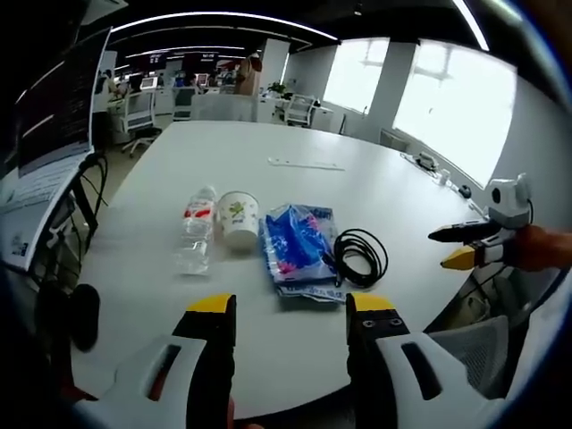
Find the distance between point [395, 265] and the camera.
13.3 inches.
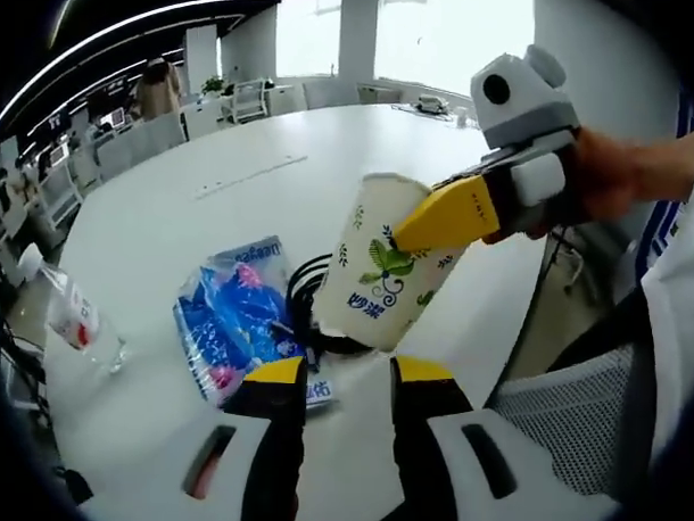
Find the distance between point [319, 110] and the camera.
42.2 inches.
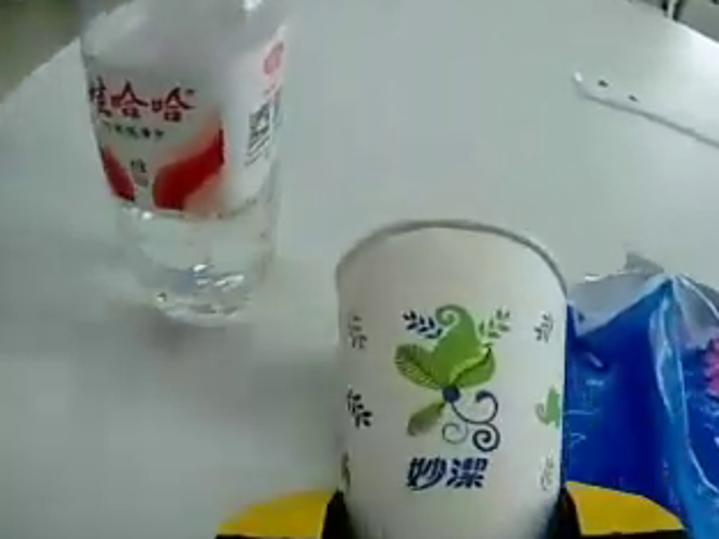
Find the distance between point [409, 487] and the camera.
3.7 inches.
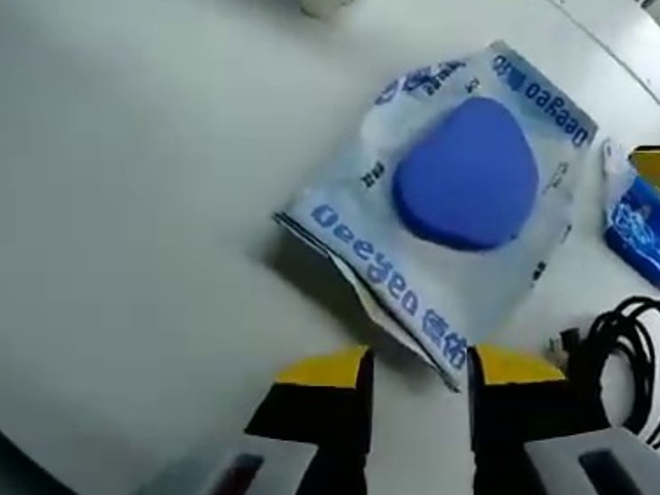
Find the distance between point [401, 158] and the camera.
6.8 inches.
